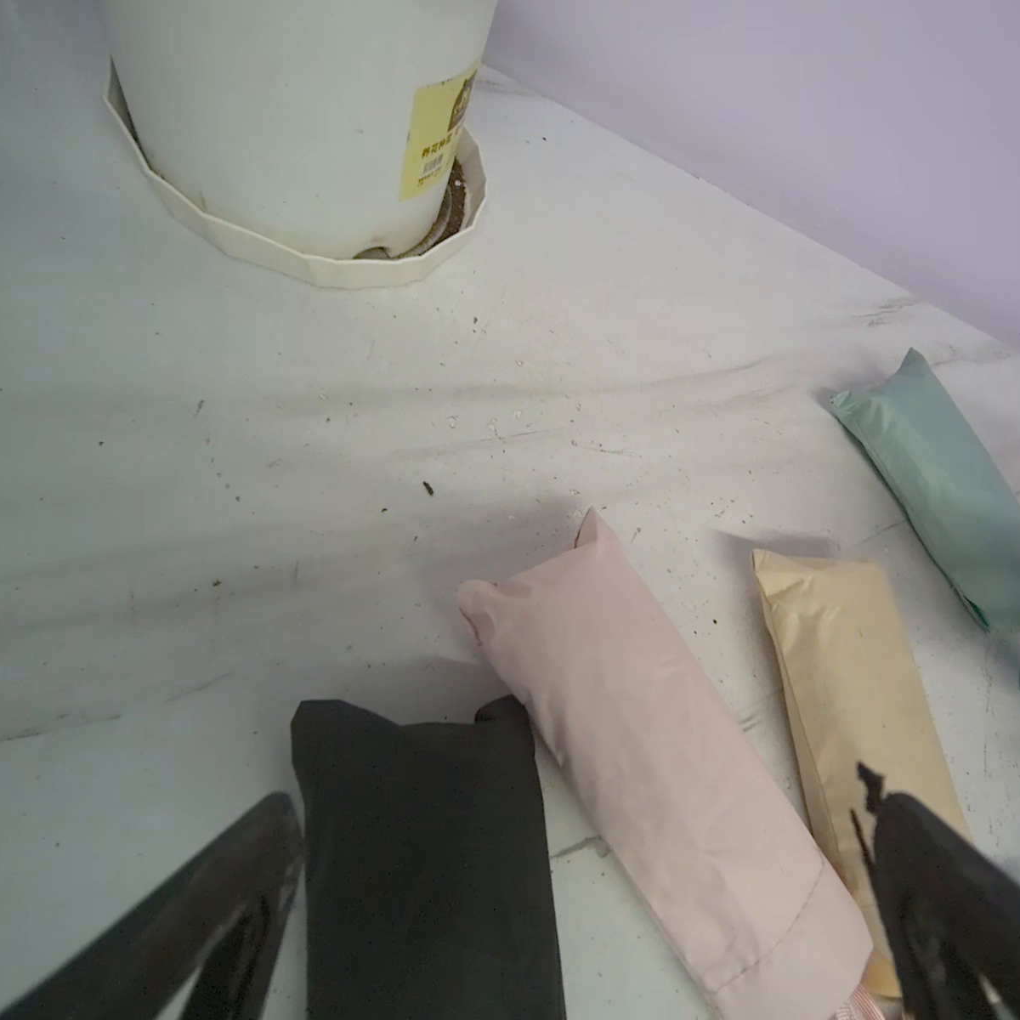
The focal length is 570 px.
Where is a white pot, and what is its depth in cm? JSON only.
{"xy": [295, 104], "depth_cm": 19.7}
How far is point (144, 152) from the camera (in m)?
0.24
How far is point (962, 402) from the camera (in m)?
0.49
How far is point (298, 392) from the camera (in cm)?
23.9
